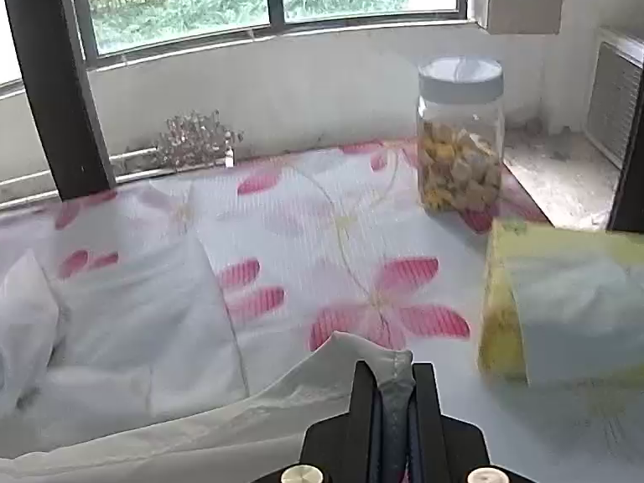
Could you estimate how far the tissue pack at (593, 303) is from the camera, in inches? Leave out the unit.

10

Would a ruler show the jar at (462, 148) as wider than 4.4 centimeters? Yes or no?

Yes

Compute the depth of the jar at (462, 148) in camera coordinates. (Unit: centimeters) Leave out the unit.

38

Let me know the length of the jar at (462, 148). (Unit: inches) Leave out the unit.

5

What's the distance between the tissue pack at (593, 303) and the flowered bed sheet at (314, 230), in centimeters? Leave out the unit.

22

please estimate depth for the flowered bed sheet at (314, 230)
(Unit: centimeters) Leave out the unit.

39

